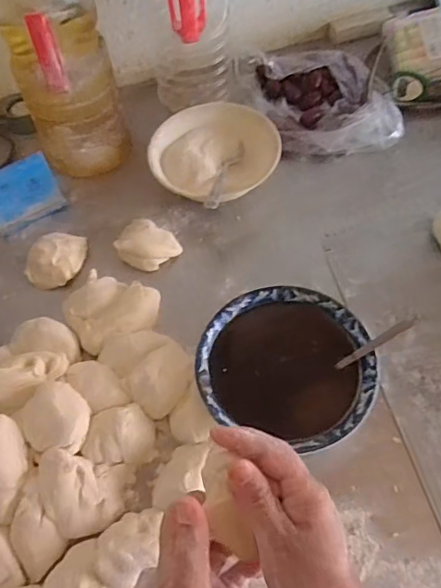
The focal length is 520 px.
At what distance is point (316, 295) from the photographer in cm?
55.1

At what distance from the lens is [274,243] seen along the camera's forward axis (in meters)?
0.650

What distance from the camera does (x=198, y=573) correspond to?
1.005 ft

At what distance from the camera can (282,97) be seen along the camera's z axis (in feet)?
2.538

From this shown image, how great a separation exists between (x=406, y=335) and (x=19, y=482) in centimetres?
42.7

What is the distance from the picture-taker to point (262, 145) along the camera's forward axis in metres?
0.692

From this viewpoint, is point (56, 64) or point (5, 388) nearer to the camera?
point (5, 388)

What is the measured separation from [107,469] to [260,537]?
0.231m

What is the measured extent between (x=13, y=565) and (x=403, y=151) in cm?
68.1

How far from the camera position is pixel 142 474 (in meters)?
0.511

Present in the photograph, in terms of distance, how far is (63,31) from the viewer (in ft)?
1.890

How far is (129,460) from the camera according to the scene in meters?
0.507

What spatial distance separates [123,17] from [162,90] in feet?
0.362

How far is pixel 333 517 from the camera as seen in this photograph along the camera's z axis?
318 mm

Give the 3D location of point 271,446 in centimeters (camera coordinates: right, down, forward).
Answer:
(3.4, 10.1, 34.1)

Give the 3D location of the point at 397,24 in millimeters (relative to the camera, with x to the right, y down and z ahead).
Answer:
(263, -399, 784)

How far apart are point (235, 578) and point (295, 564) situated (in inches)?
3.40

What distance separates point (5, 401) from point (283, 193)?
1.383 ft

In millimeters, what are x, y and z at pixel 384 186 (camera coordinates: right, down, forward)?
(219, -143, 700)

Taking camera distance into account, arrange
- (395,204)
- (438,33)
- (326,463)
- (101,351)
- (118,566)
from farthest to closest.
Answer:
(438,33), (395,204), (101,351), (326,463), (118,566)

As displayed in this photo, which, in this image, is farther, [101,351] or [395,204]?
[395,204]

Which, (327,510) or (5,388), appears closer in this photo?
(327,510)

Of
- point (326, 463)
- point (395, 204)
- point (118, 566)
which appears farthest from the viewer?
point (395, 204)
